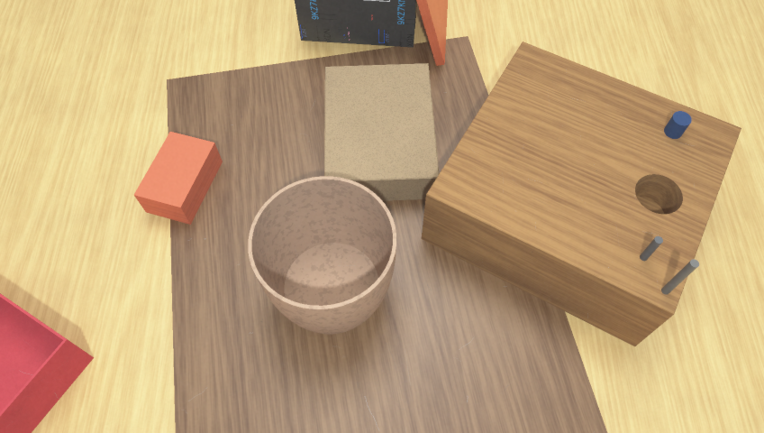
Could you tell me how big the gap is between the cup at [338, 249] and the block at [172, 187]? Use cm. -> approx. 7.8 cm
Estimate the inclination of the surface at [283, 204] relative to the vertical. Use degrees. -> approx. 1 deg
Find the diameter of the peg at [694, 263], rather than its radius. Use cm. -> approx. 0.5 cm
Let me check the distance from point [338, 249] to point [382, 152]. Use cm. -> approx. 7.9 cm
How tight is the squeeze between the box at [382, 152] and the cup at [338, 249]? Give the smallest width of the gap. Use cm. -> approx. 2.7 cm
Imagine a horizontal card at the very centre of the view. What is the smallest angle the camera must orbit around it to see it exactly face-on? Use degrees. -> approx. 29 deg
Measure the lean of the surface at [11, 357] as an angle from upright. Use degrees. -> approx. 90 deg
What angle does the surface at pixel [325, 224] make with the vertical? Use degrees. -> approx. 11 deg
